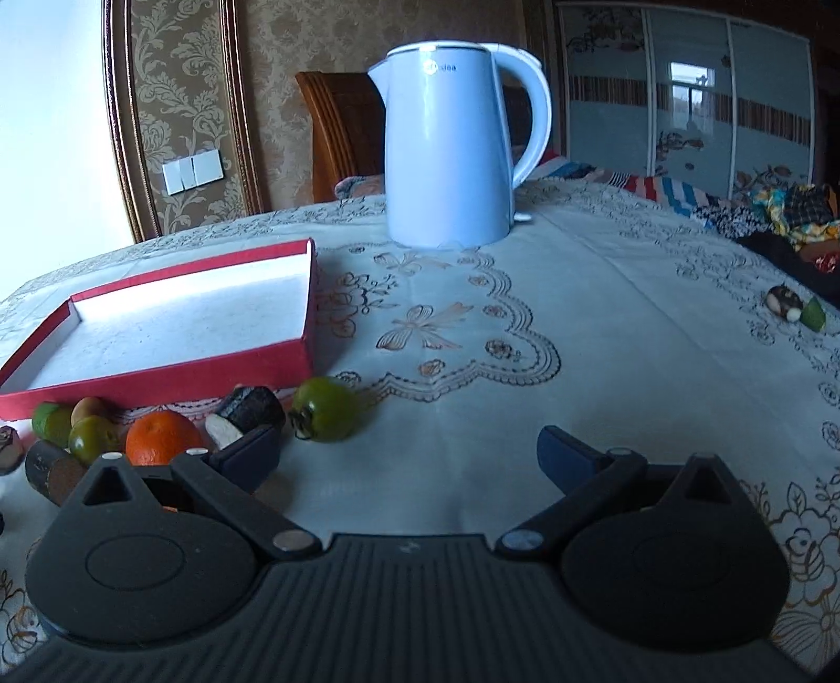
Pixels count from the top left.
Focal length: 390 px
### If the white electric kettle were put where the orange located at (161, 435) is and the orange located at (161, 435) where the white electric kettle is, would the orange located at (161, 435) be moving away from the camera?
yes

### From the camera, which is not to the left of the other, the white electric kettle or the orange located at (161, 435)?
the white electric kettle

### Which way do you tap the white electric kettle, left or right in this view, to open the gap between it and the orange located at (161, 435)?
right

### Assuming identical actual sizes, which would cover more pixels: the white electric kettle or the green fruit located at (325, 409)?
the green fruit

